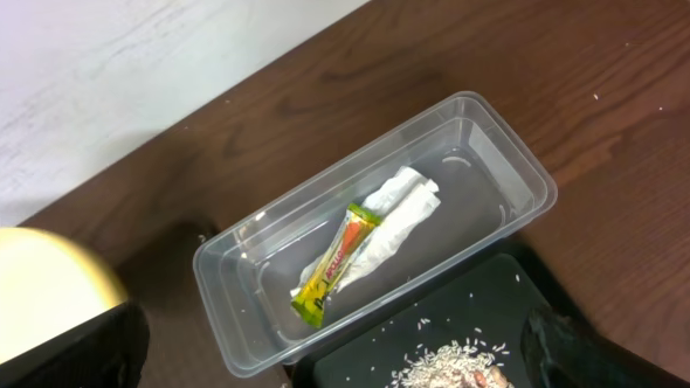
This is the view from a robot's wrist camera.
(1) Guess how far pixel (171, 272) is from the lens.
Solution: around 48.5 centimeters
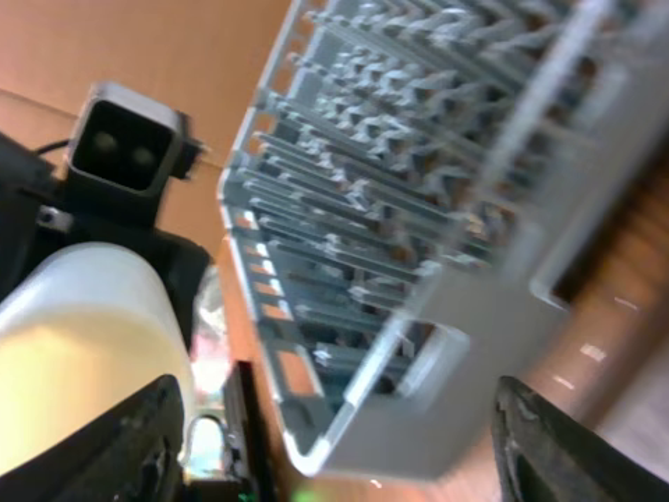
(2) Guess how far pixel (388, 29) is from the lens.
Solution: around 50.7 centimeters
